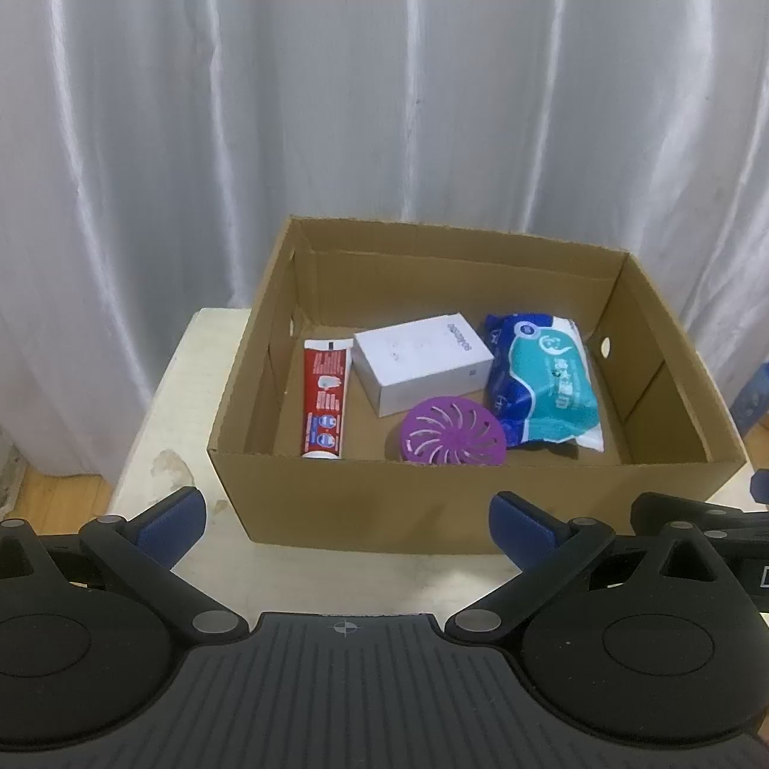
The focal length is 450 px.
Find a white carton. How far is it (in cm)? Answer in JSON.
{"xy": [406, 364], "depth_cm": 28.0}
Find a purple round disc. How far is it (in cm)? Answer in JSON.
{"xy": [446, 430], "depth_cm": 23.3}
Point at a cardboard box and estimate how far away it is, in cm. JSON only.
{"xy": [338, 278], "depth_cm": 32.4}
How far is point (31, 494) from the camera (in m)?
0.69
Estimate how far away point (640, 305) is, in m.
0.26
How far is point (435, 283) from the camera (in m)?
0.32
